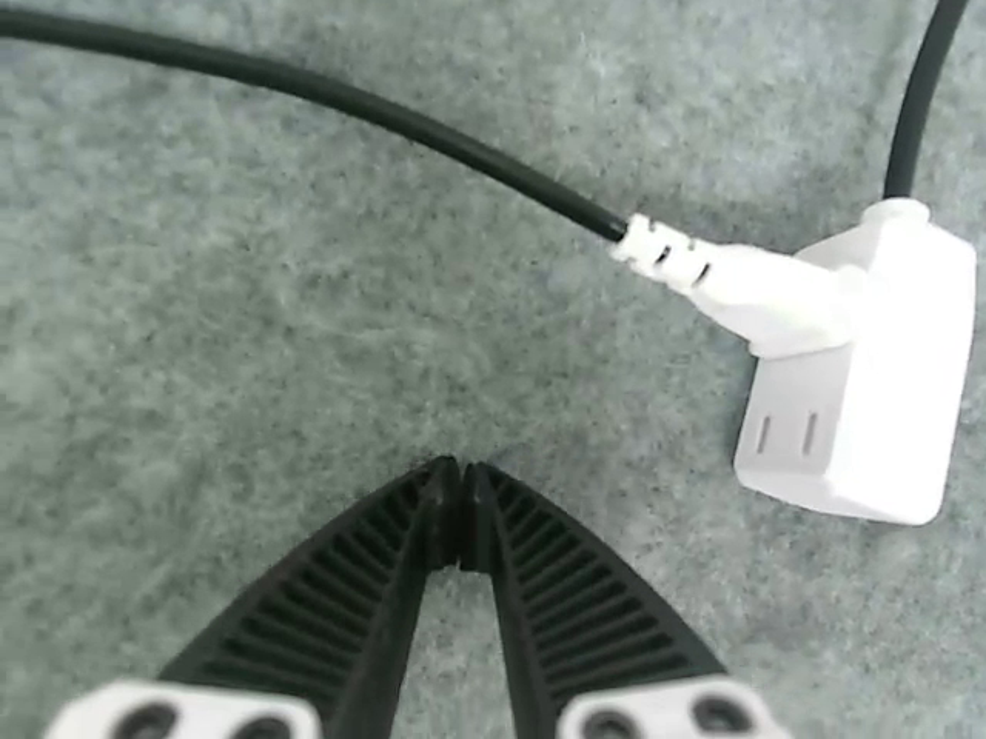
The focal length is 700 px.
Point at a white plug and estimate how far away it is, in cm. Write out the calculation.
Location: (740, 285)
Opposite edges: (628, 266), (854, 328)
Apparent size = √((854 − 628)² + (328 − 266)²) = 234 px
Real size ≈ 3.7 cm
Distance from the camera = focal length × real size / apparent size = 700 × 3.7 / 234 = 11.1 cm
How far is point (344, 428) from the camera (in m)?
0.120
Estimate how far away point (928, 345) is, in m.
0.112
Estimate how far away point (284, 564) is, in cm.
9.6
